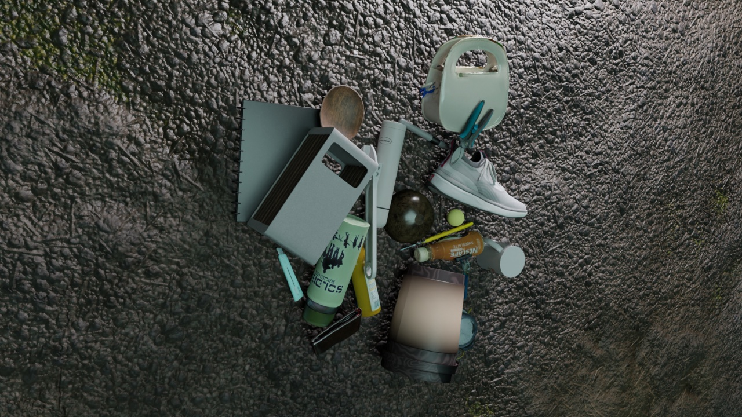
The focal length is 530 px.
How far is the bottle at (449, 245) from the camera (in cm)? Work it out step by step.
Edges: (415, 260), (483, 240)
Actual size: about 16.2 cm
Size in pixels = sqrt((483 - 415)^2 + (260 - 240)^2) = 71 px
Depth = focal length * actual size / size in pixels = 530 * 16.2 / 71 = 120.9 cm
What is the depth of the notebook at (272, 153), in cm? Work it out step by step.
Edges: (252, 101), (246, 222)
Actual size: about 23.8 cm
Size in pixels = sqrt((252 - 246)^2 + (222 - 101)^2) = 121 px
Depth = focal length * actual size / size in pixels = 530 * 23.8 / 121 = 104.2 cm
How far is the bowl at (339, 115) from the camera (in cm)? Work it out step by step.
Edges: (345, 85), (326, 127)
Actual size: about 9.4 cm
Size in pixels = sqrt((345 - 326)^2 + (127 - 85)^2) = 46 px
Depth = focal length * actual size / size in pixels = 530 * 9.4 / 46 = 108.3 cm
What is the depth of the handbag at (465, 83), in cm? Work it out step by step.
Edges: (459, 36), (459, 133)
Actual size: about 21.0 cm
Size in pixels = 133 - 36 = 97 px
Depth = focal length * actual size / size in pixels = 530 * 21.0 / 97 = 114.7 cm
